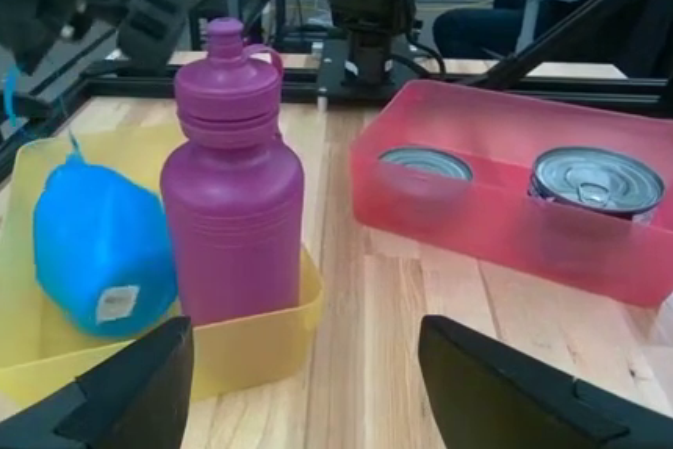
> find the forward offset of the small tin can near (587, 177) from the fingertips along the tool axis
about 27.1 cm
> Along the line the hand is pointing, how far ahead of the fingertips does the purple bottle lie?
about 13.6 cm
> Which way, and how far, should the hand shift sideways to be centered on the purple bottle?
left: 2.8 cm
> How far above or below the gripper's pointing line does the purple bottle sit in the in-hand camera?
up: 0.8 cm
> Sideways move to line up with the small tin can near (587, 177), please.
right: 22.4 cm
